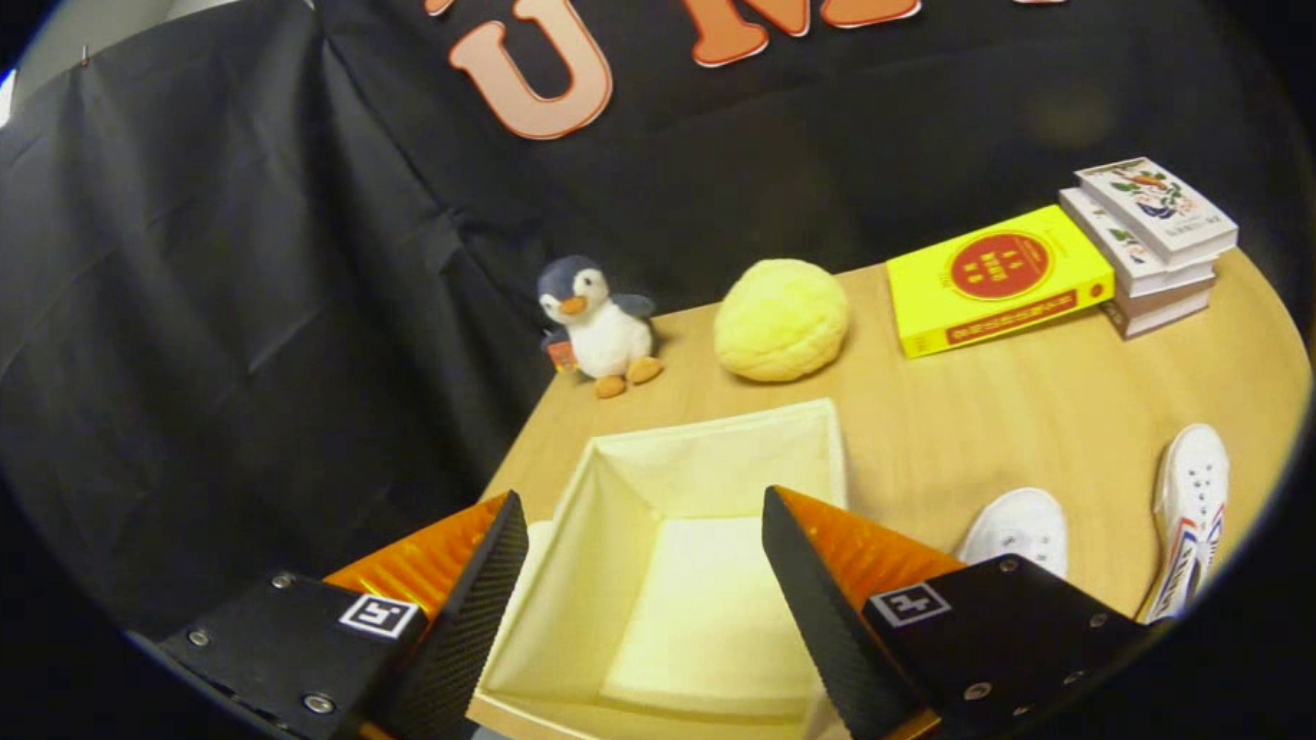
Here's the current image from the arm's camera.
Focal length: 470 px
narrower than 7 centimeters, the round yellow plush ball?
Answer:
no
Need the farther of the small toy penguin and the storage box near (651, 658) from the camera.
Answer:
small toy penguin
